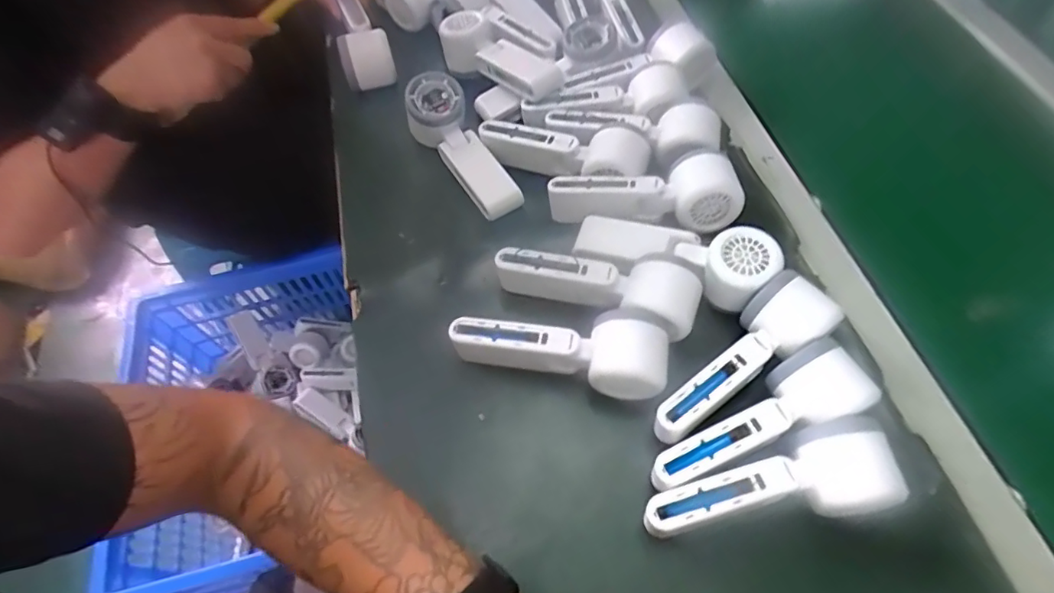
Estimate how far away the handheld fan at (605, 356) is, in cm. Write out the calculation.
Endpoints: (450, 324), (667, 378)
Physical span ≈ 17.5 cm
Span in pixels = √((667 - 450)² + (378 - 324)²) = 224 px
Focal length ≈ 550 px
Distance from the camera = focal length × physical span / span in pixels = 550 × 17.5 / 224 = 43.0 cm
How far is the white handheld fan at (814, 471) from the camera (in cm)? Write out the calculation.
Endpoints: (646, 530), (893, 454)
Physical span ≈ 17.3 cm
Span in pixels = √((893 - 646)² + (530 - 454)²) = 258 px
Distance from the camera = focal length × physical span / span in pixels = 550 × 17.3 / 258 = 36.9 cm
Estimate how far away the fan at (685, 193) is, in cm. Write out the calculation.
Endpoints: (553, 218), (742, 187)
Physical span ≈ 16.6 cm
Span in pixels = √((742 - 553)² + (218 - 187)²) = 192 px
Distance from the camera = focal length × physical span / span in pixels = 550 × 16.6 / 192 = 47.6 cm
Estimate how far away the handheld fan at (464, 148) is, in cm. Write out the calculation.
Endpoints: (416, 75), (498, 217)
Physical span ≈ 16.4 cm
Span in pixels = √((498 - 416)² + (217 - 75)²) = 164 px
Distance from the camera = focal length × physical span / span in pixels = 550 × 16.4 / 164 = 55.0 cm
